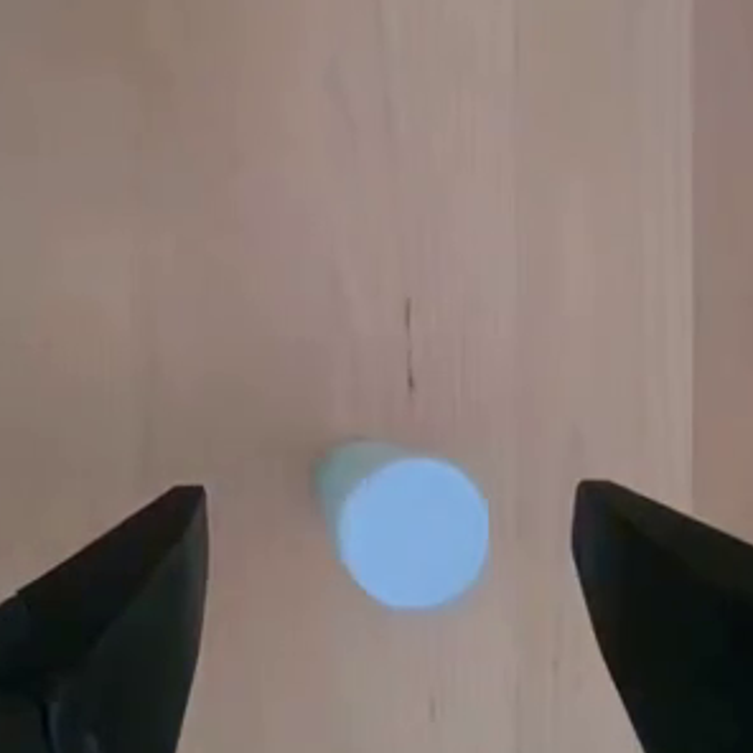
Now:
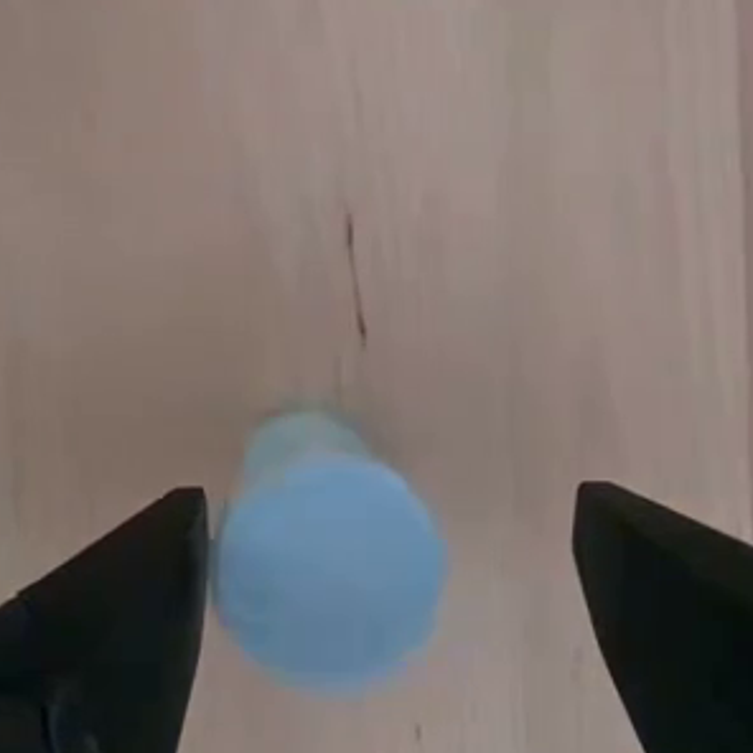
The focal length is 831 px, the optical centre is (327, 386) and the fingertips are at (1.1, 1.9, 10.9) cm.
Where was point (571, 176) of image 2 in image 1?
[569, 283]
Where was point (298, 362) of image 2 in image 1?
[363, 404]
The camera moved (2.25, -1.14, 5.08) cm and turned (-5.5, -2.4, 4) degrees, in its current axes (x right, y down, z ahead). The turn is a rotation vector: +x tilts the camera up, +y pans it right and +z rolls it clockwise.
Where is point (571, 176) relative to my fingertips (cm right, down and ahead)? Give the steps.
Match in image 1: (569, 283)
Lens distortion: small
Corrected for the turn = (569, 283) rotated by (5.5, 2.4, -4) degrees = (601, 180)
Shift in x = 601 − 571 = 30 px
Pixels from centre = 601 − 327 = 274 px
Depth = (focal length × move right − pixels from centre × move ahead) ÷ shift = (831 × 2.25 − 274 × 5.08) ÷ 30 = (1869.75 − 1391.92) ÷ 30 = 477.83 ÷ 30 = 15.9 cm
Right of the camera = (x − centre x) × depth ÷ focal length = (571 − 327) × 15.9 ÷ 831 = 4.7 cm
Down from the camera = (y − centre y) × depth ÷ focal length = (176 − 386) × 15.9 ÷ 831 = -4.0 cm
Offset = (right, down, depth) − fingertips = (4.7, -4.0, 15.9) − (1.1, 1.9, 10.9) = (3.6, -5.9, 5.0) cm
Between the fingers? no
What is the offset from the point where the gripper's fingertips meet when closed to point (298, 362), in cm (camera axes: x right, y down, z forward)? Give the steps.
Match in image 1: (363, 404)
Lens distortion: small
Corrected for the turn = (363, 404) rotated by (5.5, 2.4, -4) degrees = (396, 320)
Shift in x = 396 − 298 = 98 px
Pixels from centre = 396 − 327 = 69 px
Depth = (focal length × move right − pixels from centre × move ahead) ÷ shift = (831 × 2.25 − 69 × 5.08) ÷ 98 = (1869.75 − 350.52) ÷ 98 = 1519.23 ÷ 98 = 15.5 cm
Right of the camera = (x − centre x) × depth ÷ focal length = (298 − 327) × 15.5 ÷ 831 = -0.5 cm
Down from the camera = (y − centre y) × depth ÷ focal length = (362 − 386) × 15.5 ÷ 831 = -0.4 cm
Offset = (right, down, depth) − fingertips = (-0.5, -0.4, 15.5) − (1.1, 1.9, 10.9) = (-1.6, -2.3, 4.6) cm
Between the fingers? no
